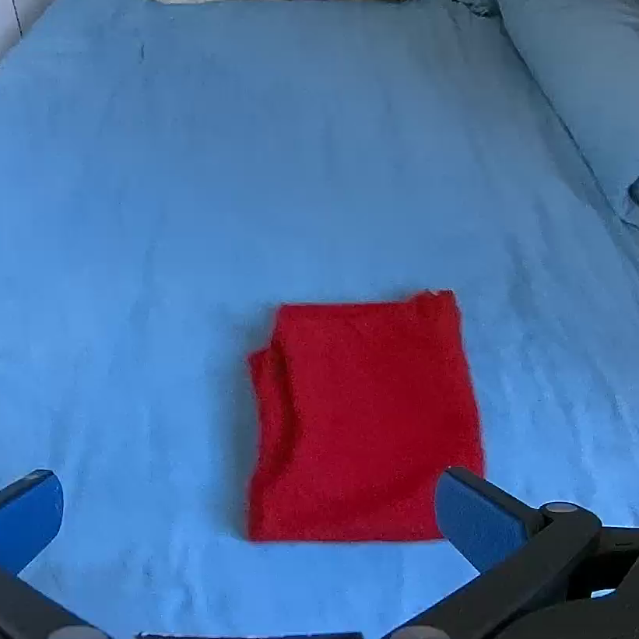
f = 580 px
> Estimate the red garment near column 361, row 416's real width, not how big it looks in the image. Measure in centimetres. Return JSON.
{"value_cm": 22.7}
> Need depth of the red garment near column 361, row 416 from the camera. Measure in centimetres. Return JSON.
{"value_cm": 56.8}
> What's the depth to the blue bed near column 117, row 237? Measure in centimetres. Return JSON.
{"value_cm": 74.1}
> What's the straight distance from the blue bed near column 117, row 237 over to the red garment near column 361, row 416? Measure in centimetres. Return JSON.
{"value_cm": 39.8}
